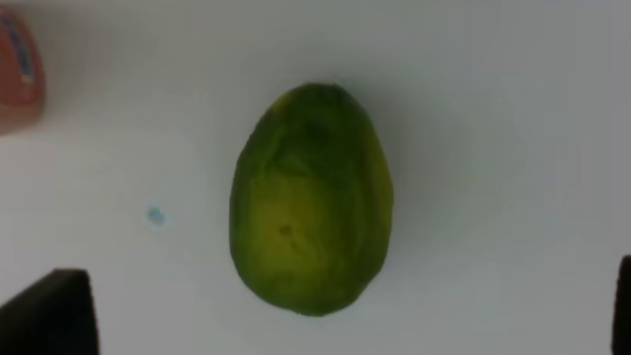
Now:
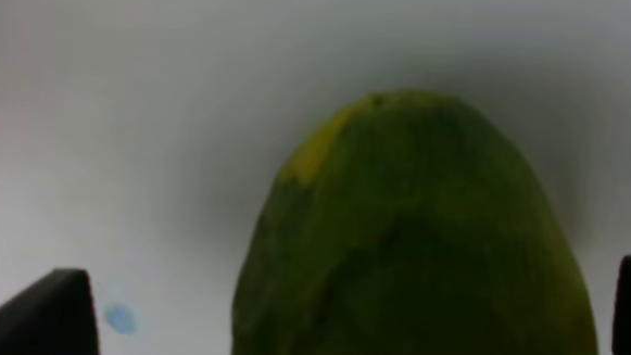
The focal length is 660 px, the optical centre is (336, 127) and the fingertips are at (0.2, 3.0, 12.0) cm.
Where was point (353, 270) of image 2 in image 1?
[287, 138]
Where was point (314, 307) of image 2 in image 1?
[272, 152]
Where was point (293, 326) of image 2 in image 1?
[263, 161]
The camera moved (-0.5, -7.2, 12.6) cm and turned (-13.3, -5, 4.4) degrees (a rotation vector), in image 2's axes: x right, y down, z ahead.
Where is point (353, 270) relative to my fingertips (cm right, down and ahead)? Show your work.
Same point in image 1: (287, 138)
Lens distortion: small
Corrected for the turn = (287, 138) rotated by (13.3, 5, -4.4) degrees = (339, -16)
Shift in y = -16 − 270 = -286 px
Pixels from centre = -16 − 127 = -143 px
Depth = (focal length × move down − pixels from centre × move ahead) ÷ shift = (660 × (-7.2) − (-143) × 12.6) ÷ (-286) = (-4752 − (-1801.8)) ÷ (-286) = -2950.2 ÷ (-286) = 10.3 cm
Right of the camera = (x − centre x) × depth ÷ focal length = (353 − 336) × 10.3 ÷ 660 = 0.3 cm
Down from the camera = (y − centre y) × depth ÷ focal length = (270 − 127) × 10.3 ÷ 660 = 2.2 cm
Offset = (right, down, depth) − fingertips = (0.3, 2.2, 10.3) − (0.2, 3.0, 12.0) = (0.1, -0.8, -1.7) cm
Between the fingers? maybe
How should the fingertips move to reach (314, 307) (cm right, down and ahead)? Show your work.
Same point in image 1: (272, 152)
Lens distortion: small
Corrected for the turn = (272, 152) rotated by (13.3, 5, -4.4) degrees = (326, 0)
Shift in y = 0 − 307 = -307 px
Pixels from centre = 0 − 127 = -127 px
Depth = (focal length × move down − pixels from centre × move ahead) ÷ shift = (660 × (-7.2) − (-127) × 12.6) ÷ (-307) = (-4752 − (-1600.2)) ÷ (-307) = -3151.8 ÷ (-307) = 10.3 cm
Right of the camera = (x − centre x) × depth ÷ focal length = (314 − 336) × 10.3 ÷ 660 = -0.3 cm
Down from the camera = (y − centre y) × depth ÷ focal length = (307 − 127) × 10.3 ÷ 660 = 2.8 cm
Offset = (right, down, depth) − fingertips = (-0.3, 2.8, 10.3) − (0.2, 3.0, 12.0) = (-0.5, -0.2, -1.7) cm
Between the fingers? yes
